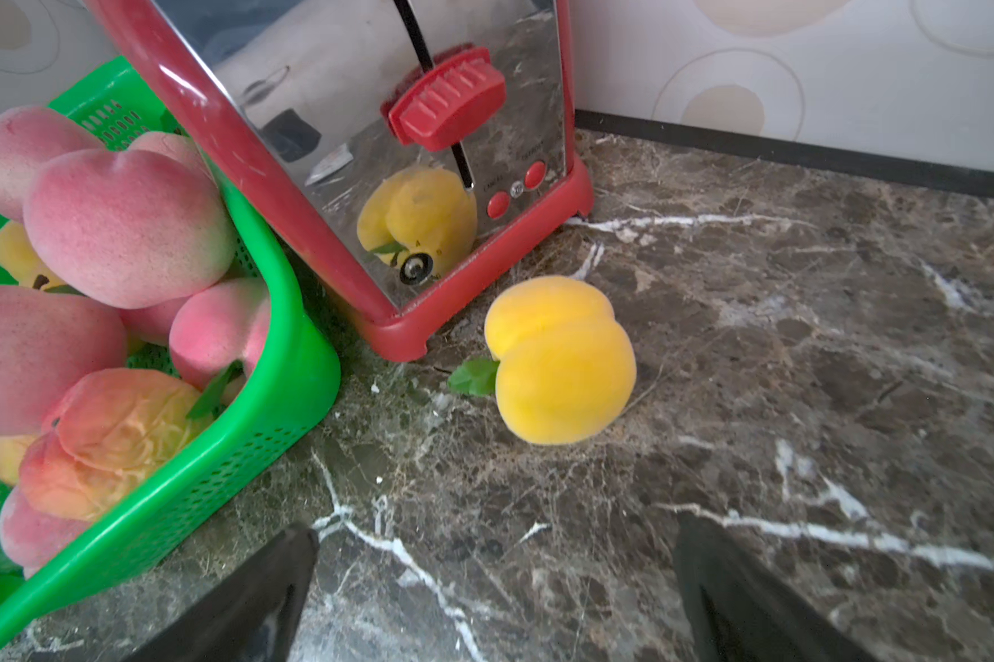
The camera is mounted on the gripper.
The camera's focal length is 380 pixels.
Operator: To line the hand up with the red toaster at (x=321, y=181), how far left or right, and how far up or down? Answer in a sentence.
Robot: For a straight-on approach to the red toaster at (x=321, y=181), shift the end effector 7.0 cm to the left and 6.8 cm up.
Operator: In gripper-forward terms, how far away is the red toaster at (x=321, y=181) from the tips? Answer in a sentence.
Robot: The axial distance from the jaws to the red toaster at (x=321, y=181) is 9.1 cm.
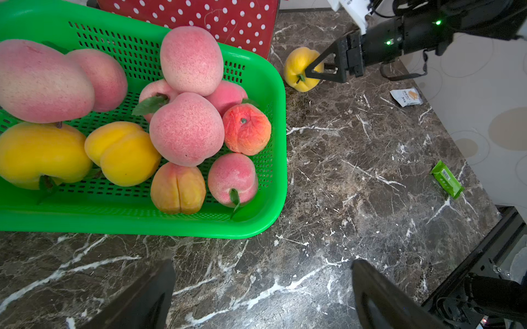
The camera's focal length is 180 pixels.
Operator: In gripper-forward terms, how far away is the green basket at (x=256, y=224) from the tips? Answer in a sentence.
Robot: The axial distance from the jaws to the green basket at (x=256, y=224) is 10.3 cm.
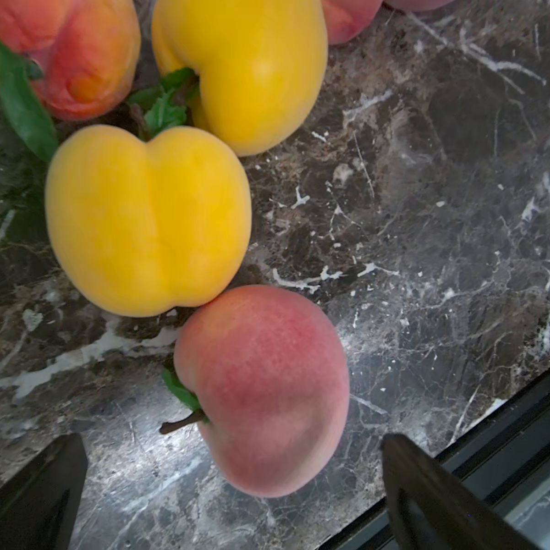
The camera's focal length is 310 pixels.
Operator: In gripper-forward terms, how far away is the pink peach at (x=263, y=390) from the tips? Answer in a sentence.
Robot: The axial distance from the jaws to the pink peach at (x=263, y=390) is 1.8 cm.
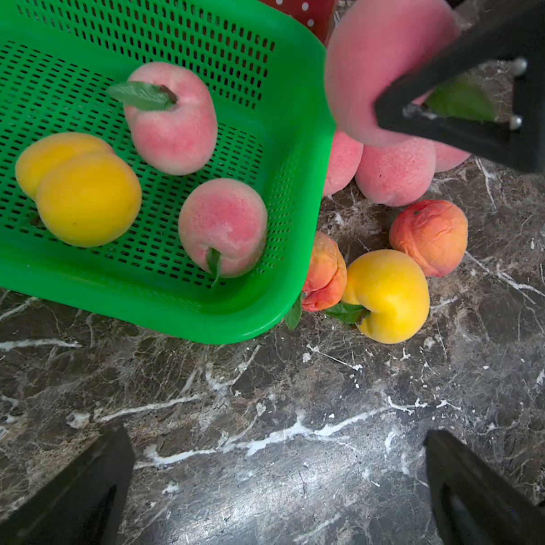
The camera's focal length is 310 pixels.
Operator: In gripper-forward terms, how far away is the stem from the tips? Answer in a sentence.
Robot: The axial distance from the jaws to the stem is 21.5 cm.
